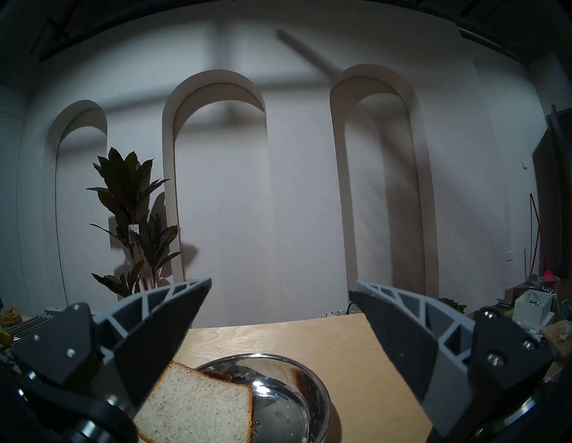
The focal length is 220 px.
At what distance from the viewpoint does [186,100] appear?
1731mm

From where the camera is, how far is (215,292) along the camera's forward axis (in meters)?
1.751

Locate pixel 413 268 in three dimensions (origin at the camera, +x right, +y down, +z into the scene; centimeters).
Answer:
(114.4, 40.7, 182.0)

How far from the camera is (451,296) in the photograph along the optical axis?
5.371ft

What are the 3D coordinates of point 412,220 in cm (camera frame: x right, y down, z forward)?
(112.8, -1.5, 182.1)

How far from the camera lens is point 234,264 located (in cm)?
175.5

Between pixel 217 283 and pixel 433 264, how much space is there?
1.785 meters

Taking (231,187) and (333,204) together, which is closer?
(333,204)

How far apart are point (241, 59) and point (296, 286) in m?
1.814

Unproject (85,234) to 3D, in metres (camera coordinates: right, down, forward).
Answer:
(-1.749, 0.109, 1.673)

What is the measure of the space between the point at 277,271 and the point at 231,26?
2084mm

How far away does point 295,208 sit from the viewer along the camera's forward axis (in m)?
1.591

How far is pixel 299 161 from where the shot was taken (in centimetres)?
159.0

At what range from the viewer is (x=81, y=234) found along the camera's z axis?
167.2 cm

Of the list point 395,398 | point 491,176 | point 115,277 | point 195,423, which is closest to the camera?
point 195,423

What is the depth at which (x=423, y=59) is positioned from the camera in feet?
5.386

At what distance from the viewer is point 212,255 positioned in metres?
1.749

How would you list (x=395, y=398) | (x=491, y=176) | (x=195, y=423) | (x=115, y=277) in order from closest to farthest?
(x=195, y=423) → (x=395, y=398) → (x=115, y=277) → (x=491, y=176)

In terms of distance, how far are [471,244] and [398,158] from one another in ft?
3.184

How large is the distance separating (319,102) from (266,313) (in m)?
1.730

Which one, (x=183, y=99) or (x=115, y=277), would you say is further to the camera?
(x=183, y=99)

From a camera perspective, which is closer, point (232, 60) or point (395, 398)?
point (395, 398)

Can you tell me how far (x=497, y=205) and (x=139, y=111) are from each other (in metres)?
3.144
